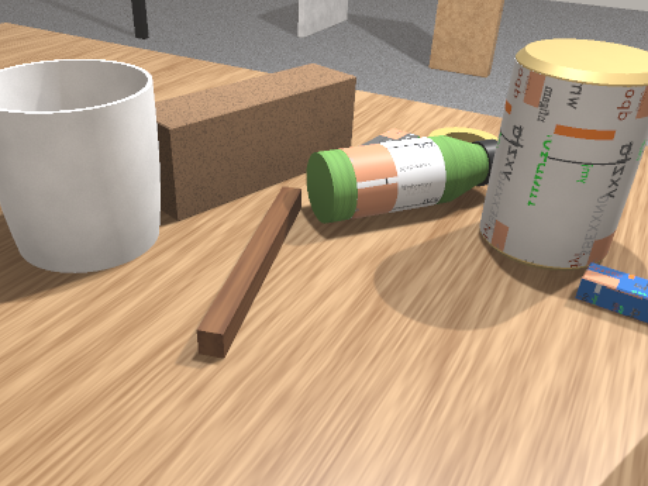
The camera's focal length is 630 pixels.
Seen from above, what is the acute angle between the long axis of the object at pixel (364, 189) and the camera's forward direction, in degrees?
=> Approx. 65°
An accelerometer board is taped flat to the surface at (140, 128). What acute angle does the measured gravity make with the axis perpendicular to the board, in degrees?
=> Approx. 89°
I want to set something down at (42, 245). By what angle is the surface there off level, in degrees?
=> Approx. 84°
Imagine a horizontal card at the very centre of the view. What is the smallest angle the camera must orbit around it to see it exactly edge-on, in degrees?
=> Approx. 31°
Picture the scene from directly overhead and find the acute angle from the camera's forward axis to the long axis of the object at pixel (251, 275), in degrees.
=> Approx. 10°
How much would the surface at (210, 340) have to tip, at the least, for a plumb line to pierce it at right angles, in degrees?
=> Approx. 89°
